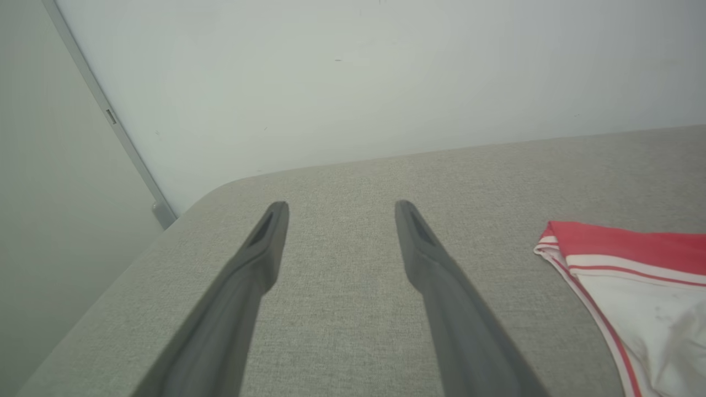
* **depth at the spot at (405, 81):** 56.7 cm
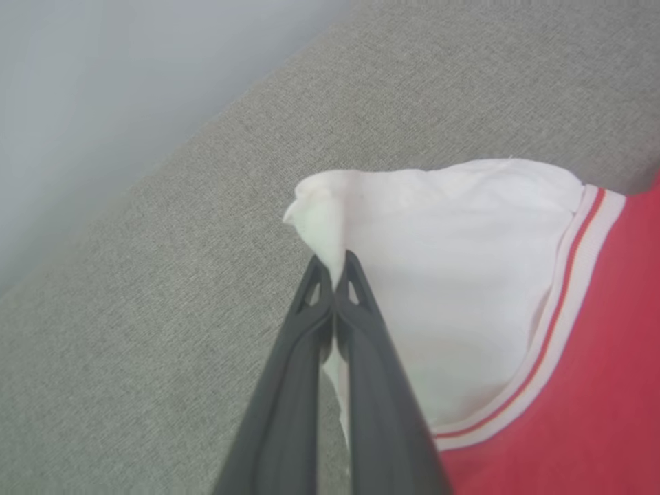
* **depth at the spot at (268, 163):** 21.3 cm
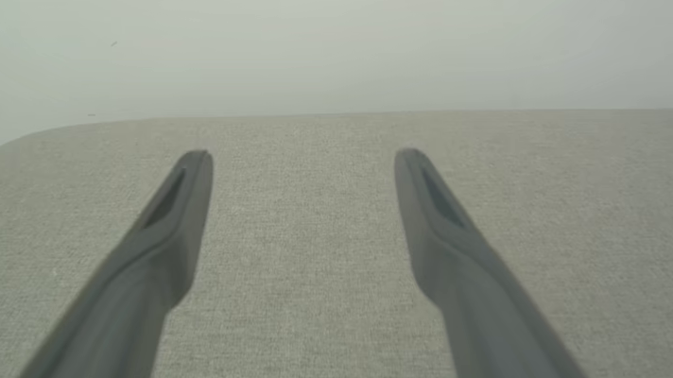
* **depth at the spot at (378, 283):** 28.8 cm
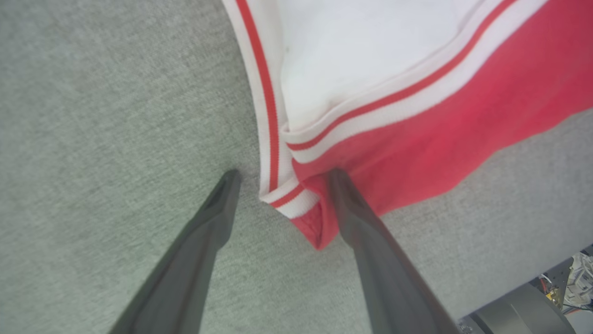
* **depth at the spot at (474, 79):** 9.1 cm
